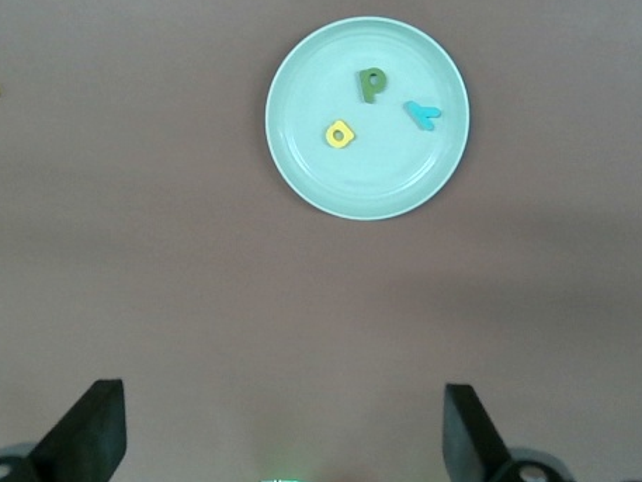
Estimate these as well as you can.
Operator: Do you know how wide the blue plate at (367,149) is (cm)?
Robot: 20.0
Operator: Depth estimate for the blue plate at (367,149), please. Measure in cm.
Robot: 56.0
